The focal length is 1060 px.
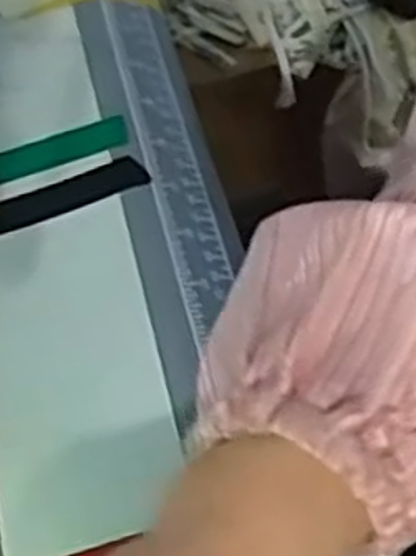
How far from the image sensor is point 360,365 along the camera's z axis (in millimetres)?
304

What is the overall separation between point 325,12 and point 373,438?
0.48 meters

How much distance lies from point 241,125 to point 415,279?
45.8cm

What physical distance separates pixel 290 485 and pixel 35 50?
0.859 ft

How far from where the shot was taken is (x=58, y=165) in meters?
0.45

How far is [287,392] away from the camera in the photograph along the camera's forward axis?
306 millimetres

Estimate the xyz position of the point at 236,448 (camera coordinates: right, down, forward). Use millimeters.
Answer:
(8, 48, 312)

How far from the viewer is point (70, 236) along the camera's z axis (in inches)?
17.07

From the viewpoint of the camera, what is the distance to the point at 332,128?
2.495 feet

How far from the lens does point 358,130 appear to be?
0.77 metres

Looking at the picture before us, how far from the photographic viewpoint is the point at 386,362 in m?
0.30

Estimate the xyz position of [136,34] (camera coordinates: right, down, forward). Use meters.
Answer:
(-0.035, -0.116, 0.500)

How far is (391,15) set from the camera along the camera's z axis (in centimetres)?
70.7

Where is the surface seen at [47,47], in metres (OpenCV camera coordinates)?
(-0.074, -0.106, 0.483)

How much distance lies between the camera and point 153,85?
1.573 feet
